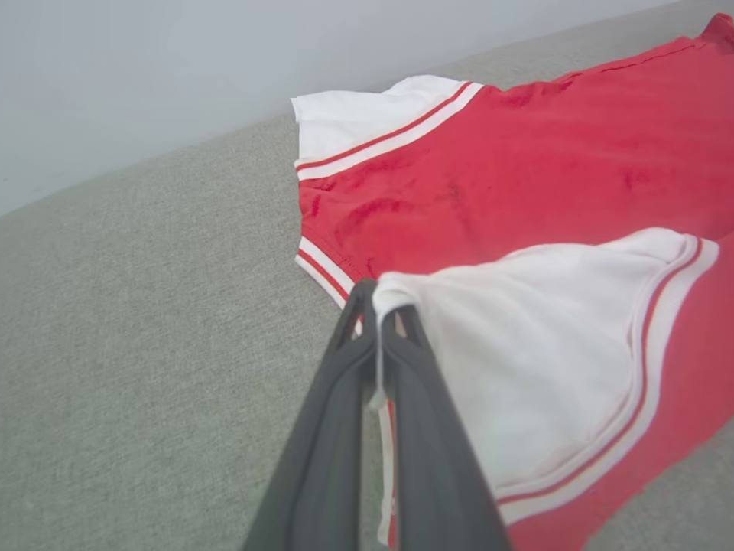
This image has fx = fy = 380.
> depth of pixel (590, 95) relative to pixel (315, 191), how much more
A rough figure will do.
37 mm
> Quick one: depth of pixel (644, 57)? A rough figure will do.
300 mm
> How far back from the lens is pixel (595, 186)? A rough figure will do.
228 mm
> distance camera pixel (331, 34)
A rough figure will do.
479 mm
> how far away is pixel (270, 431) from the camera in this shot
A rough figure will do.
181 mm
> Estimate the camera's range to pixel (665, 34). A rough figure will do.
332 mm
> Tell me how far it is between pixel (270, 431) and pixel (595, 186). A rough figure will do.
238 mm
